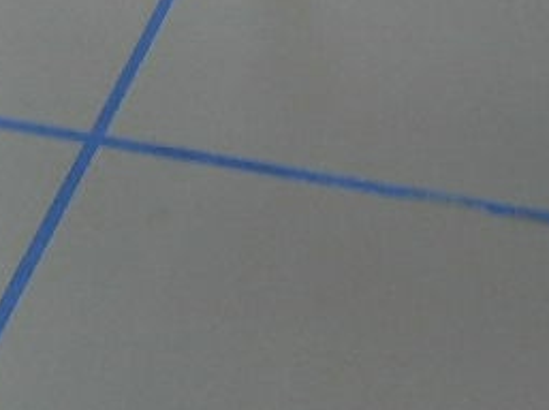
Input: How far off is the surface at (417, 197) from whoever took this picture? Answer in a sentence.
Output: It's 24.0 inches away.
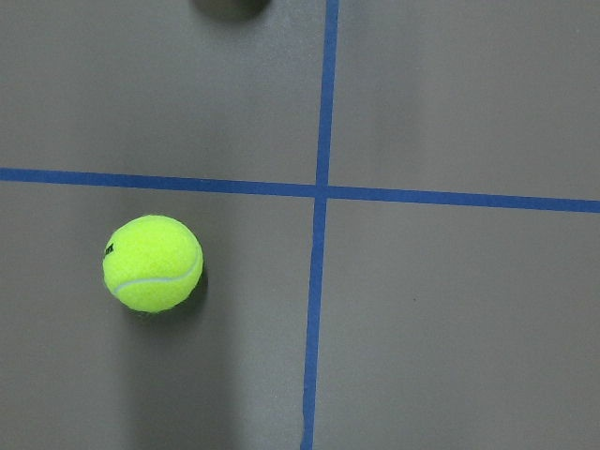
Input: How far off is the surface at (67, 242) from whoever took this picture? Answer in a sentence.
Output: It's 13.6 inches away.
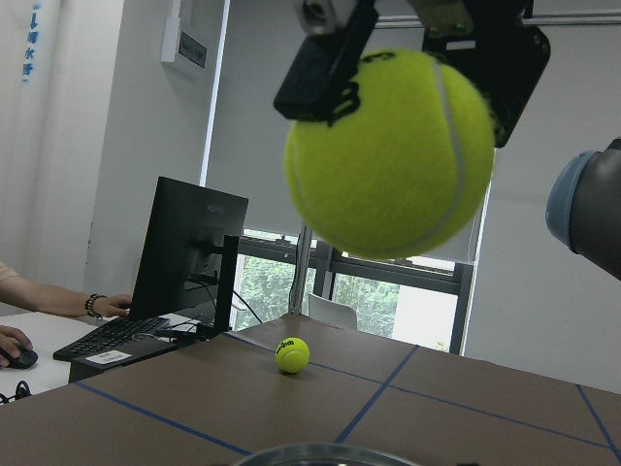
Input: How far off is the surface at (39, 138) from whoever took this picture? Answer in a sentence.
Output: It's 82.5 inches away.
